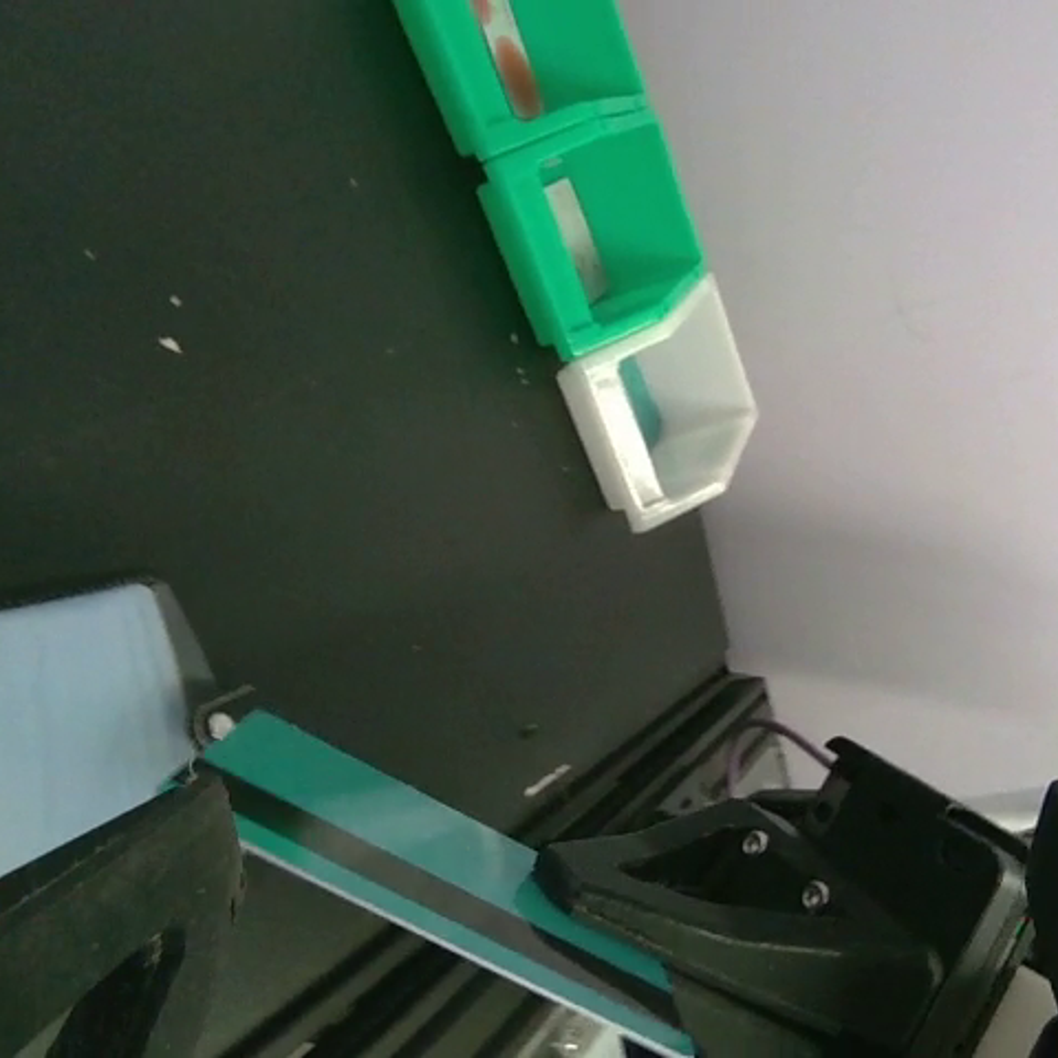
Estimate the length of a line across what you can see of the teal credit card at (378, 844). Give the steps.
True size ~ 9.0 cm
Edges: (205, 754), (670, 996)
Size in pixels = sqrt((670 - 205)**2 + (996 - 754)**2) = 524 px
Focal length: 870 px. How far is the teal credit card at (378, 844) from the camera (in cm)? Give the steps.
Distance from the camera = focal length * true size / size in pixels = 870 * 9.0 / 524 = 14.9 cm
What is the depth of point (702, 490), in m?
0.576
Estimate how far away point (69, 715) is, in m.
0.236
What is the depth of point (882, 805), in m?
0.211
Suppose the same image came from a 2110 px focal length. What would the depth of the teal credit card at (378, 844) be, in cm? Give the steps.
Distance from the camera = focal length * true size / size in pixels = 2110 * 9.0 / 524 = 36.2 cm
